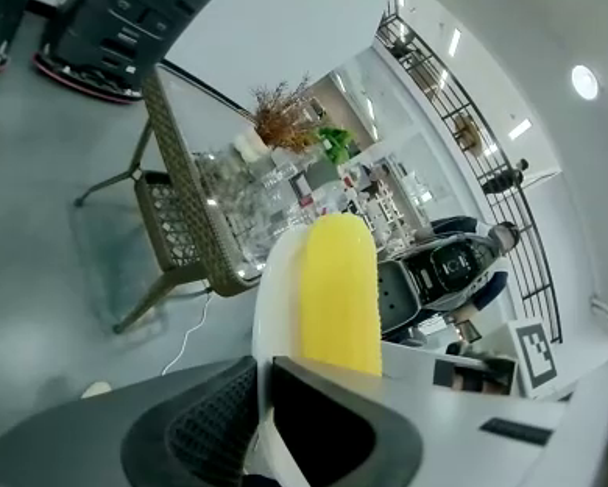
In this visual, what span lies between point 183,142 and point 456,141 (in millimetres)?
5904

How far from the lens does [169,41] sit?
3.019 ft

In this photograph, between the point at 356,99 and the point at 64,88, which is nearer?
the point at 64,88

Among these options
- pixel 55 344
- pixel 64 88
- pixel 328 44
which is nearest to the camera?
pixel 55 344

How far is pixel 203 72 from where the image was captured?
80.34 inches

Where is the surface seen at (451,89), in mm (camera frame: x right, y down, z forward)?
(3499, -3456, 4569)

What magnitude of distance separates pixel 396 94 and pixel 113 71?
17.743 feet

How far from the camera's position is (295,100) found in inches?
22.04

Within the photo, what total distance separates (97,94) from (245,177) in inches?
45.38

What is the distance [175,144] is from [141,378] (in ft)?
2.692

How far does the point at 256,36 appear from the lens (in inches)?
78.07

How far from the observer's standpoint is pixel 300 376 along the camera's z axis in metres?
0.085

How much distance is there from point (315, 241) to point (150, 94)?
1.991 ft

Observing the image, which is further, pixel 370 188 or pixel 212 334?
pixel 370 188

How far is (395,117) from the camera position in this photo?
475.3cm

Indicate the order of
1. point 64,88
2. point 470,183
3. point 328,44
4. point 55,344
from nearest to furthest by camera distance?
point 55,344 < point 64,88 < point 328,44 < point 470,183

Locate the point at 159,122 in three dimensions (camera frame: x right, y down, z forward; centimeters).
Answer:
(-32.1, -28.3, 43.9)

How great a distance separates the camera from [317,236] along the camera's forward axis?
140 millimetres

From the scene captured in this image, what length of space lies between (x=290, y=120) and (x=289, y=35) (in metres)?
2.583

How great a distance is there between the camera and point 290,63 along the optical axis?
2.589 meters

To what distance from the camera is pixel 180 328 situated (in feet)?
3.015

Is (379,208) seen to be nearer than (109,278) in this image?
No

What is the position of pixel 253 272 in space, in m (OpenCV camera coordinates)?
(-0.104, 0.060, 0.475)
